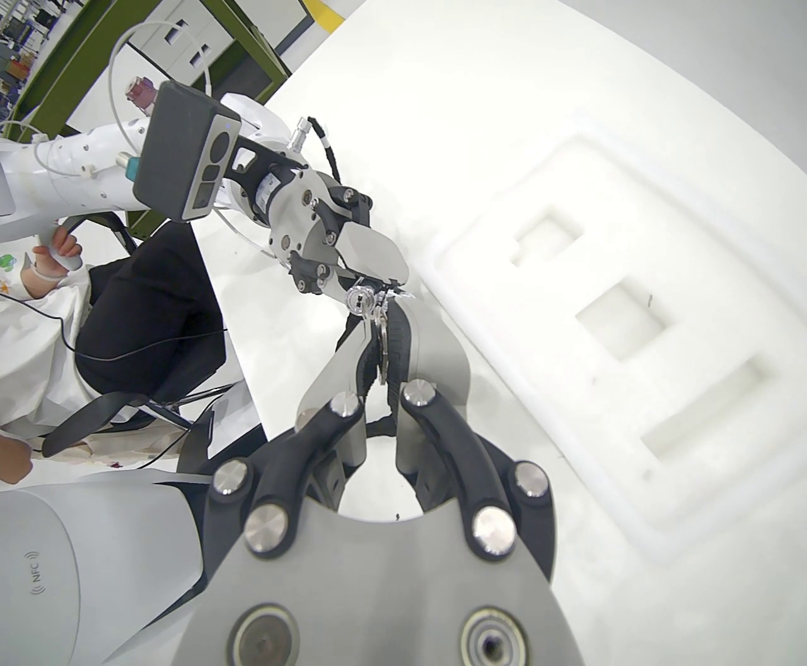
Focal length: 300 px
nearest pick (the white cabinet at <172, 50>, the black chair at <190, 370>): the black chair
